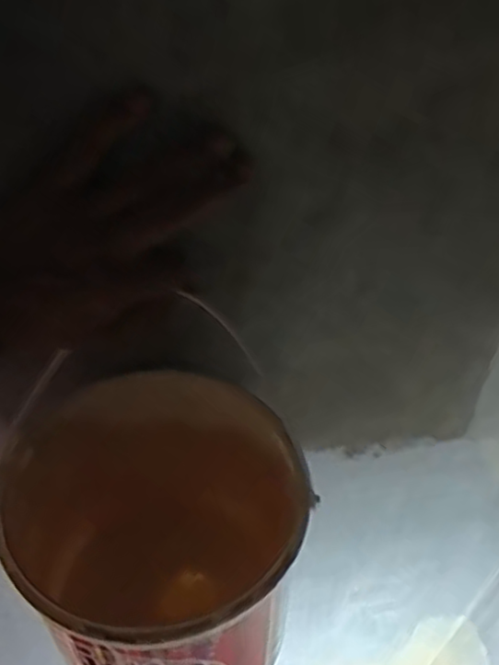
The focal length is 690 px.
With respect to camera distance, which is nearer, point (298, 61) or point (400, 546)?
point (298, 61)

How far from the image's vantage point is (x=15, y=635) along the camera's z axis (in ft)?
2.359

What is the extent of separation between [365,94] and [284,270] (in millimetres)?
114

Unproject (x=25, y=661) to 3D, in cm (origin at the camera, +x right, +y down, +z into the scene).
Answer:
(-25.9, 38.1, 76.0)

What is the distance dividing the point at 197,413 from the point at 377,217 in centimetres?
20.8

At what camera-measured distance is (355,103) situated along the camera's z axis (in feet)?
1.195

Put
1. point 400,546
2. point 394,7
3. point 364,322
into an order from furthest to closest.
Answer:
point 400,546
point 364,322
point 394,7

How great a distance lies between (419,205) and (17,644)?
64.0 cm

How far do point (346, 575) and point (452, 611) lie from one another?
199mm

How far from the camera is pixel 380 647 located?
90.6 cm

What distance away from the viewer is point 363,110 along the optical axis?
367 millimetres

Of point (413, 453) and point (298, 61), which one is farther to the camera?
point (413, 453)

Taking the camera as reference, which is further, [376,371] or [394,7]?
[376,371]

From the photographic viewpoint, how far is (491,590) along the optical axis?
817 millimetres

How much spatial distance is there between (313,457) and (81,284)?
0.969 feet

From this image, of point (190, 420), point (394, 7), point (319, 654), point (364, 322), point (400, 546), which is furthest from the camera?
point (319, 654)

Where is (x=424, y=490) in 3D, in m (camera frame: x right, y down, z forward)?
(0.165, 0.150, 0.652)

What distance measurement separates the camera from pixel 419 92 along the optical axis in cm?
36.7

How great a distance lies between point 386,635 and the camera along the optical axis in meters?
0.878

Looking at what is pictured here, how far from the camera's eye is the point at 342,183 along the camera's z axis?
0.395 metres

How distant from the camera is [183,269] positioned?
389 mm

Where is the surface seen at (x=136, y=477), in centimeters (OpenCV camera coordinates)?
(-9.0, 11.6, 53.9)

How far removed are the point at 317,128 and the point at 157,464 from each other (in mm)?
297
